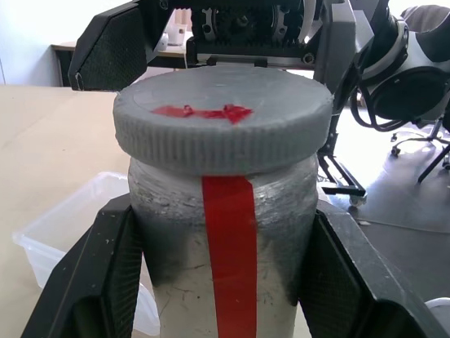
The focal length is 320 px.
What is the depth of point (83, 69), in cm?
10.4
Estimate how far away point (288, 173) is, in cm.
6.4
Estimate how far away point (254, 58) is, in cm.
15.3
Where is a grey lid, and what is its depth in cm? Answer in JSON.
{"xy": [285, 129], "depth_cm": 5.9}
